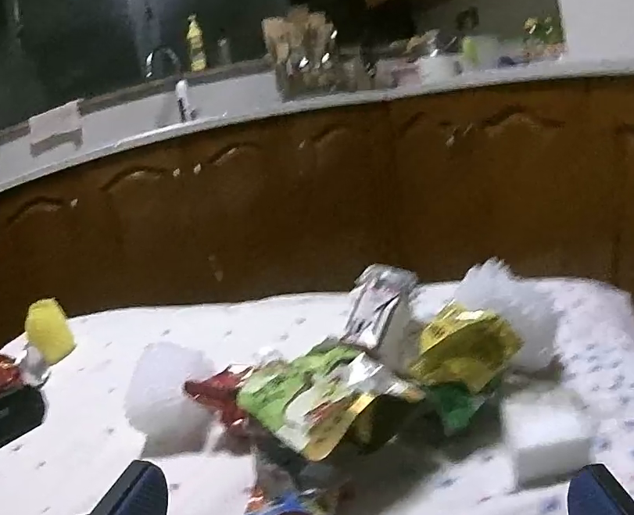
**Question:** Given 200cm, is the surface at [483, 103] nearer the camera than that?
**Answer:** yes

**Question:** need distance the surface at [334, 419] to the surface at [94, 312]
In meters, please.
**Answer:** Looks like 1.470m.

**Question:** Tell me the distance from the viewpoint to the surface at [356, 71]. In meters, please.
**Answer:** 1.987m or so.

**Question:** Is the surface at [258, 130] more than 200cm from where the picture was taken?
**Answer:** no

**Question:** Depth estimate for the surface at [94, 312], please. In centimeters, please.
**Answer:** Its depth is about 151.4cm.

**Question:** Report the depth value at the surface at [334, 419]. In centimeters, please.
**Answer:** Looks like 26.4cm.

